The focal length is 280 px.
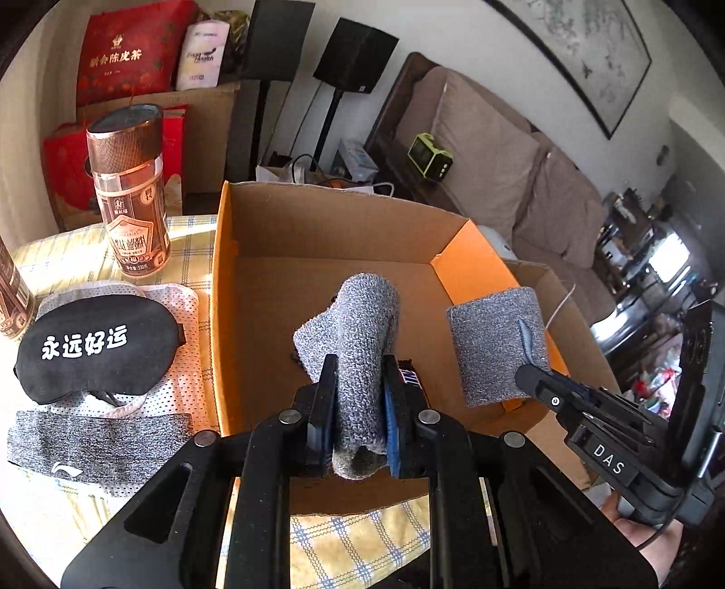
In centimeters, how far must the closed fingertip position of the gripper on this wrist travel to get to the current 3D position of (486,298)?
11.9

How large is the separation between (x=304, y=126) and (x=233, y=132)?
252 mm

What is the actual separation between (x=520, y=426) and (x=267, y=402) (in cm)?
21.4

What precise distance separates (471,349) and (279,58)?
2.283 ft

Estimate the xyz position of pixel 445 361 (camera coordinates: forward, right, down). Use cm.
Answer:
(29.6, 9.5, 7.7)

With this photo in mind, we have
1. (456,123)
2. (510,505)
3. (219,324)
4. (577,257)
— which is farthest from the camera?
(577,257)

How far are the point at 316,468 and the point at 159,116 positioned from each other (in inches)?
8.96

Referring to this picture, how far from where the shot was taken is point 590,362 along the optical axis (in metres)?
0.37

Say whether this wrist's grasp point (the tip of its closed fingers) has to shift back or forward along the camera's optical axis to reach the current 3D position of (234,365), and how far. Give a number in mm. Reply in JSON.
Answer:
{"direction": "forward", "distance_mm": 59}

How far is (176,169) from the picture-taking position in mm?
417

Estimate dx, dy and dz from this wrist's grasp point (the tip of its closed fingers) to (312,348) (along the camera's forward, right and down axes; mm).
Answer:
(16, -25, -5)

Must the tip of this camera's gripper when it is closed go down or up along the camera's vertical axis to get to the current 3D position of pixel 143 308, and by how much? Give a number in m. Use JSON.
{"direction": "up", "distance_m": 0.021}

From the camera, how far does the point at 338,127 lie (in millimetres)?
911

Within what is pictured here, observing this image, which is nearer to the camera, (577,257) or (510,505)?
(510,505)

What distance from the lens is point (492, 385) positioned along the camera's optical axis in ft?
0.60

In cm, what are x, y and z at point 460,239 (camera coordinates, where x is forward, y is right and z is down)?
(35.4, 13.5, -7.0)

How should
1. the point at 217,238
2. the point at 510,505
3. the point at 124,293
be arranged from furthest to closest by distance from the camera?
the point at 124,293 > the point at 217,238 > the point at 510,505

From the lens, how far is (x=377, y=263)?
0.36m

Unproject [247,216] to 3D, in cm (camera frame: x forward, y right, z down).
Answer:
(24.5, -10.7, -7.2)

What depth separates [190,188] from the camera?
55.4cm

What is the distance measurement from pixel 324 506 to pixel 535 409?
0.23m

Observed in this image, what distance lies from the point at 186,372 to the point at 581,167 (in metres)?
2.20

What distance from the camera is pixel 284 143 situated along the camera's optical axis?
86.8cm

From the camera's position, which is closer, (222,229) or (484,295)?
(222,229)

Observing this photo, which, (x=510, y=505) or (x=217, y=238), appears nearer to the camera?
(x=510, y=505)

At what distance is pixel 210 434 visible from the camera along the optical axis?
68 mm

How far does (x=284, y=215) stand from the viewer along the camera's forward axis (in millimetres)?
261
